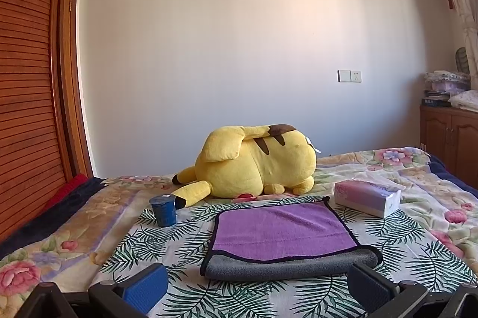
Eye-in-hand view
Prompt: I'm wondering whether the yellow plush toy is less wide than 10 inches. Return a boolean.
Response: True

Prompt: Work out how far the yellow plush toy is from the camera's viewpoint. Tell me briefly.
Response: Roughly 32.8 inches.

